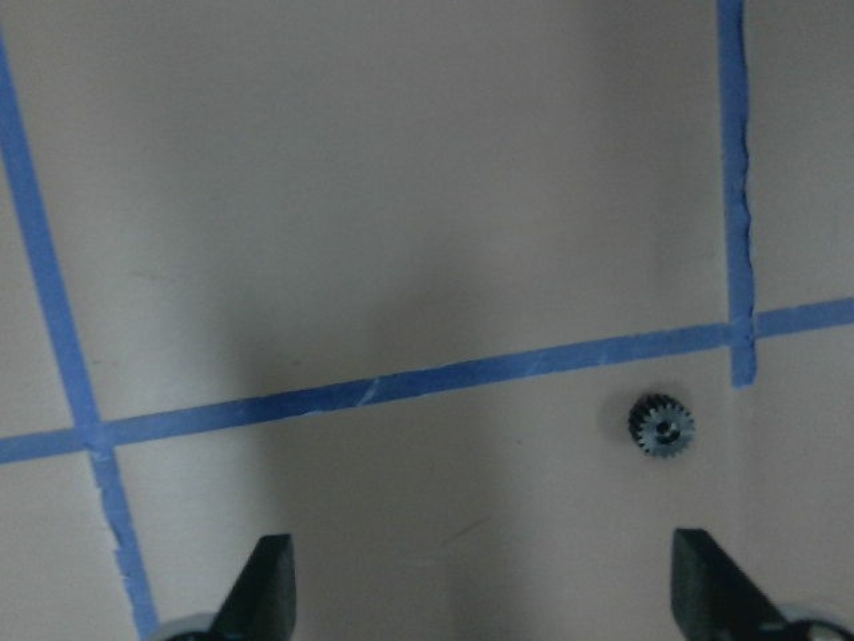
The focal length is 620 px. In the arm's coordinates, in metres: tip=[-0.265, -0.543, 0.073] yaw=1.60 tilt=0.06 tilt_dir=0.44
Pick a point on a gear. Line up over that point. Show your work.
Gear: pixel (661, 429)
Where the gripper would land: (459, 441)
Error right in the image ≈ 0.074 m
Error up in the image ≈ 0.004 m
Image right, in the arm's axes = (cos(yaw), sin(yaw)) = (cos(1.60), sin(1.60)) = (-0.029, 1.000)
Image up, in the arm's axes = (-sin(yaw), cos(yaw)) = (-1.000, -0.029)
Move = error right × image right + error up × image up = 0.074 × (-0.029, 1.000) + 0.004 × (-1.000, -0.029) = (-0.006, 0.074) m
Goal = tip + move = (-0.265, -0.543) + (-0.006, 0.074) = (-0.271, -0.469) m
Distance to move = √((-0.006)² + 0.074²) = 0.074 m
Already lined up (within 0.02 m)? 0.074 ≥ 0.02, so no
